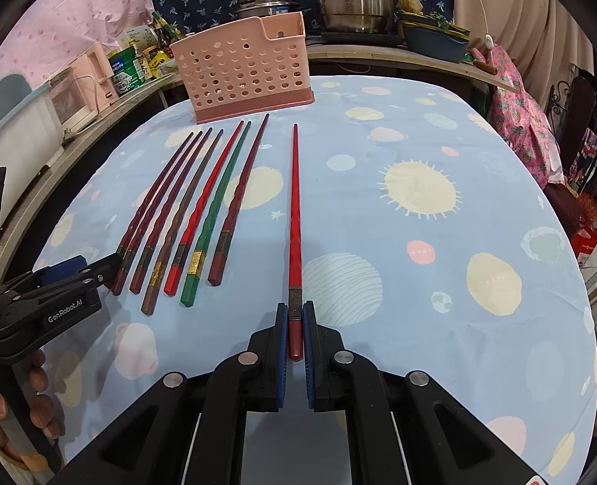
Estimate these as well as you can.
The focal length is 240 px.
Query: Which is closer to where the photo was taken from, the surface at x=232, y=71 or the surface at x=333, y=215?
Result: surface at x=333, y=215
Query: the depth at the surface at x=282, y=110 (cm)? Leave out the unit.
Result: 29.8
Query: What's the distance to the bright red chopstick at x=294, y=238 from the camera position (cm)? Leave out the unit.
Result: 15.4
Query: Please report the distance between the lens and the surface at x=134, y=380. Report lengths in cm. Leave out the unit.
Result: 10.9
Query: Tell me the distance from the viewpoint to the surface at x=166, y=217. Report lengths in cm. Leave out the unit.
Result: 19.3
Query: From this vantage point, how far off is the surface at x=284, y=417 (cm)? Leave out the unit.
Result: 9.4
